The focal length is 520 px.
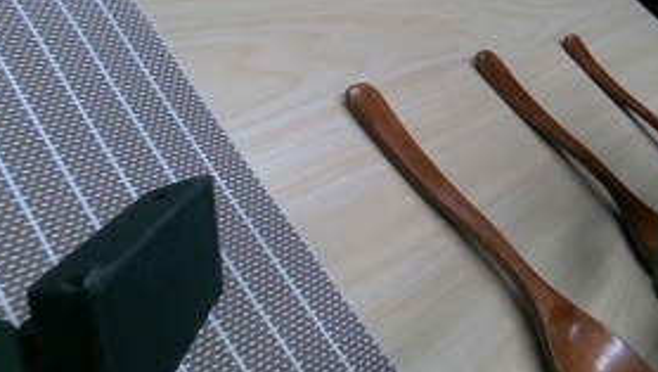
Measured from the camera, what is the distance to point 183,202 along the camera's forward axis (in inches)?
3.29

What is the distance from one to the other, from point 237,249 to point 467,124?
136mm

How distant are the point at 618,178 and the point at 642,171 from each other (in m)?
0.027

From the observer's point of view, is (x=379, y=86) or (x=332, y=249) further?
(x=379, y=86)

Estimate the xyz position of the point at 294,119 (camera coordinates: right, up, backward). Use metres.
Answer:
(-0.013, 0.026, -0.203)

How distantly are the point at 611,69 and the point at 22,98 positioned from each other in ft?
1.183

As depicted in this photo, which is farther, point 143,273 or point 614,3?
point 614,3

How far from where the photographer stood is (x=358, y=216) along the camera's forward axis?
187 mm

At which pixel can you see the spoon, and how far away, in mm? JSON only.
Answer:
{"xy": [460, 204], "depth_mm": 198}

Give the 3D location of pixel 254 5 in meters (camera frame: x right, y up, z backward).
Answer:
(-0.033, 0.081, -0.234)

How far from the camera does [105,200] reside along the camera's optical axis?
0.510 feet

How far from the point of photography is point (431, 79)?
10.08 inches

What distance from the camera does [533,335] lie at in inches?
7.26

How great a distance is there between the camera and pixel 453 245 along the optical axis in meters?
0.195

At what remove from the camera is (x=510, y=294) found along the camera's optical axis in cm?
19.1

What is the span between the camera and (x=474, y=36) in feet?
0.983

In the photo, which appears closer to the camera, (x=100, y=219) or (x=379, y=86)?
(x=100, y=219)

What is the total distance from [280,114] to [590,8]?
347 millimetres
